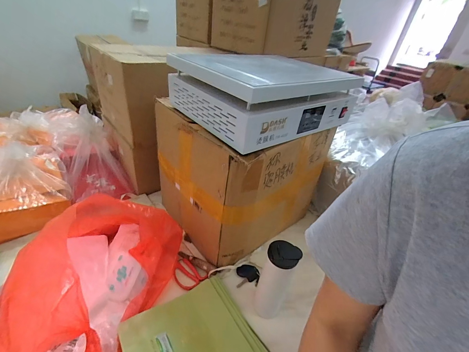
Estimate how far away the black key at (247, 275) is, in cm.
68.1
